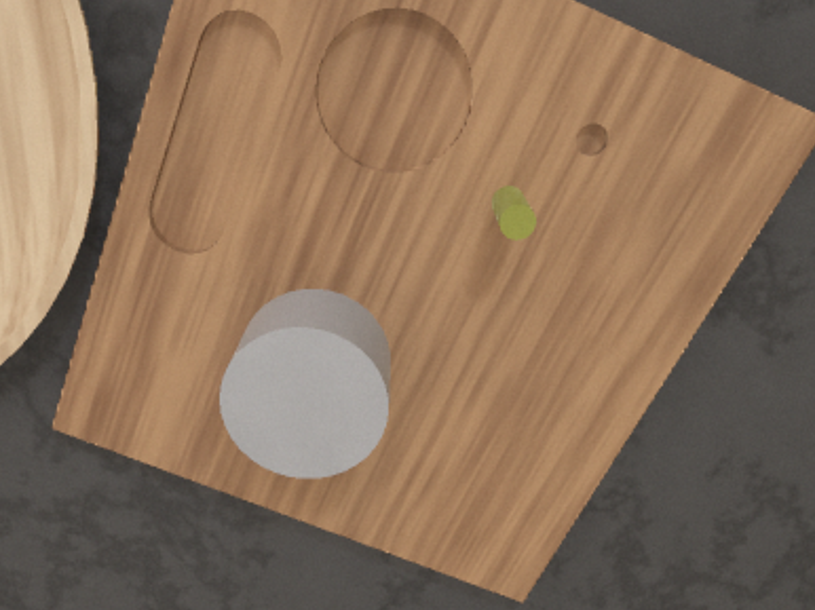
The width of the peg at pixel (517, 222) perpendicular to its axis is 10 mm.
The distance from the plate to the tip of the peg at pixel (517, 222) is 25 mm.
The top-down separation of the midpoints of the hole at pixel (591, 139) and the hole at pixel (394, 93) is 60 mm.
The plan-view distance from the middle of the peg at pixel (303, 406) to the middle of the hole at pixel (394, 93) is 90 mm.
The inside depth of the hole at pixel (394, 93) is 4 mm.
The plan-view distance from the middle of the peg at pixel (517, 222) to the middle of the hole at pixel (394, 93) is 48 mm.
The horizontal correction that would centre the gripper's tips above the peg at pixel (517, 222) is 51 mm.
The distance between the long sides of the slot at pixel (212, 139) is 25 mm.
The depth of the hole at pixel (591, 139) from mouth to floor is 4 mm.
